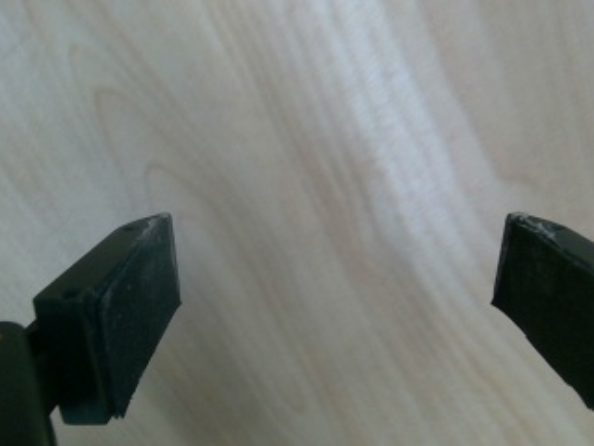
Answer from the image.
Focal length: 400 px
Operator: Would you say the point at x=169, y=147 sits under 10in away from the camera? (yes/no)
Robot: yes
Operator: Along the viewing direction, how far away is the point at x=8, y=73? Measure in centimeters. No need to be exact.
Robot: That's 14cm.
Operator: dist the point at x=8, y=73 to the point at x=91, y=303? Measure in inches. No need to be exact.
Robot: It's about 5in.
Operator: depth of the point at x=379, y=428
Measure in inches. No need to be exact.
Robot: I'd estimate 7in.
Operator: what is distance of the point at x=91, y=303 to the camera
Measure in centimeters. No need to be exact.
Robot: Maybe 6cm.
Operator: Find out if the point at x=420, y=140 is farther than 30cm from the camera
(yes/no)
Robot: no
